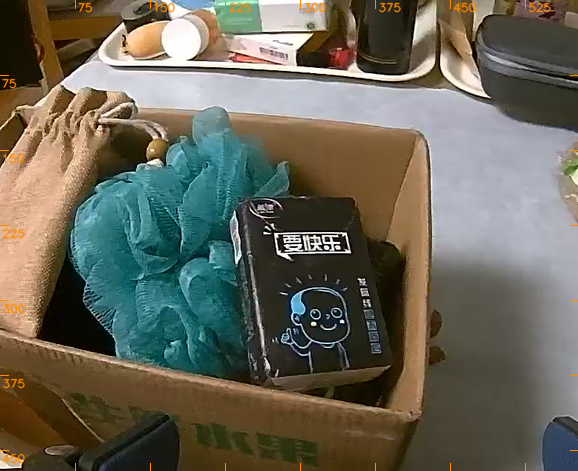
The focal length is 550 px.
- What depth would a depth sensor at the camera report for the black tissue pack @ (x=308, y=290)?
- Approx. 20.7 centimeters.
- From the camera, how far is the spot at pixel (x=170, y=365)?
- Approx. 23.2 centimeters.
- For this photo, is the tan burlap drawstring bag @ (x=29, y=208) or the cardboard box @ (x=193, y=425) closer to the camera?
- The cardboard box.
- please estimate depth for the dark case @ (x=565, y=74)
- Approx. 50.7 centimeters.
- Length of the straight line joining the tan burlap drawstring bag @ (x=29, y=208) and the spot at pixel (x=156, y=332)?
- Approx. 10.3 centimeters.
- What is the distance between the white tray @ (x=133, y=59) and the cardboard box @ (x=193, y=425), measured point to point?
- Approx. 57.0 centimeters.
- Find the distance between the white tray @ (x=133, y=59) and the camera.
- Approx. 67.1 centimeters.
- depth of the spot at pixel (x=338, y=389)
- Approx. 22.6 centimeters.
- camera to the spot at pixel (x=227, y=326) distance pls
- Approx. 23.4 centimeters.
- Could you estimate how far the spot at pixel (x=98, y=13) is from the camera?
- Approx. 102.0 centimeters.
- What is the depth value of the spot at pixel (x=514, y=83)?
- Approx. 53.3 centimeters.
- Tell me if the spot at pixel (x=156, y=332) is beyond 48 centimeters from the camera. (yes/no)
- No.
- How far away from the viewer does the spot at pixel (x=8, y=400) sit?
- Approx. 25.2 centimeters.
